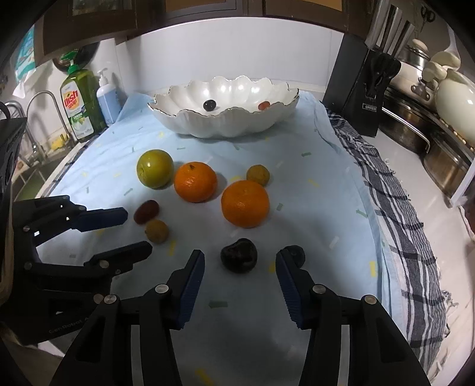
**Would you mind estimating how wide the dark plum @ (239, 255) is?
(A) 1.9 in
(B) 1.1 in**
B

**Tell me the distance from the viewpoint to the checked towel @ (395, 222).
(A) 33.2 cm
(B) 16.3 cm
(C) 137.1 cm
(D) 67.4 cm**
B

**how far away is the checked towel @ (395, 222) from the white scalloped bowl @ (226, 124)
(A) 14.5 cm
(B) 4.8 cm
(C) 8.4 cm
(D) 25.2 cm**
D

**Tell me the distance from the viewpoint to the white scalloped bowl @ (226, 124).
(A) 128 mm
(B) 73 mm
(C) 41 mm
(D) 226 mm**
D

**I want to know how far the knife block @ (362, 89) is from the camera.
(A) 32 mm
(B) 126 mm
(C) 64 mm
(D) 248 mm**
D

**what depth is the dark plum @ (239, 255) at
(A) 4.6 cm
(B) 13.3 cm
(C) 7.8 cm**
B

